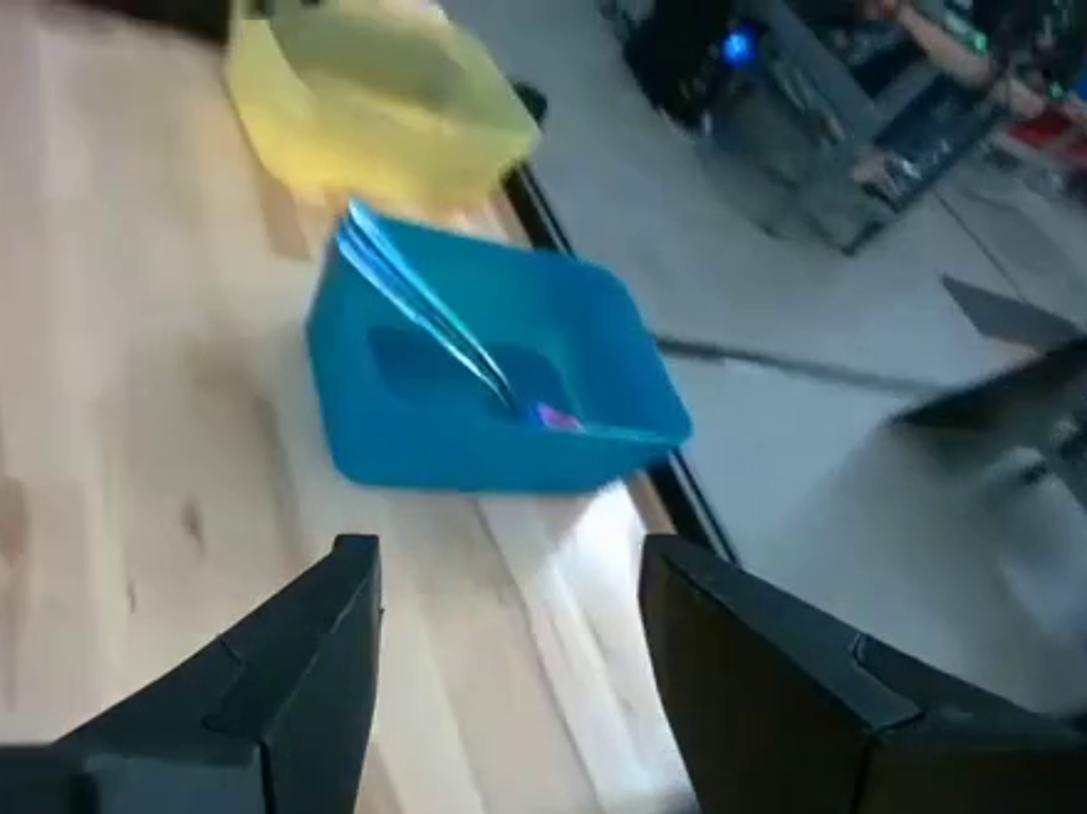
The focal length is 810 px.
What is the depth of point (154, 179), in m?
0.441
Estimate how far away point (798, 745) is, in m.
0.072
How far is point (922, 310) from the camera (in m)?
3.457
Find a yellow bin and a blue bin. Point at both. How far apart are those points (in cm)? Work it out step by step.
Yellow bin: at (385, 115), depth ≈ 47.5 cm
Blue bin: at (422, 434), depth ≈ 35.1 cm
Offset across the image ≈ 19.1 cm
Depth offset = 47.5 - 35.1 = 12.4 cm
Distance = √(offset across the image² + depth offset²) = √(19.1² + 12.4²) = 22.8 cm
